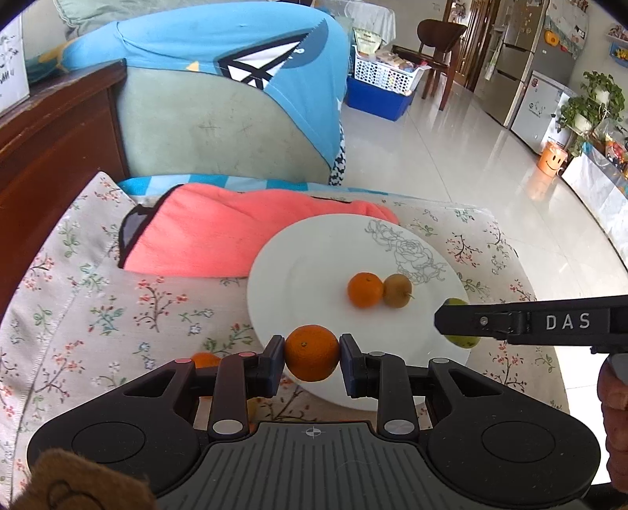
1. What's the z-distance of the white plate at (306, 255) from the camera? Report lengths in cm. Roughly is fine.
Around 28 cm.
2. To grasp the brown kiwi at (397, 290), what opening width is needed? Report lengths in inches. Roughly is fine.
I'd estimate 1 in.
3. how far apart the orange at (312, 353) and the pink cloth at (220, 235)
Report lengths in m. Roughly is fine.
Straight line: 0.17 m.
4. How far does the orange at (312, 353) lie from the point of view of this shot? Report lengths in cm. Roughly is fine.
It's 14 cm away.
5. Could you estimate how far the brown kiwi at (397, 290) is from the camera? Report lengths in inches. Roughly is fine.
That's 10 in.
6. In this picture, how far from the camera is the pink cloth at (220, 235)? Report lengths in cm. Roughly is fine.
It's roughly 26 cm from the lens.
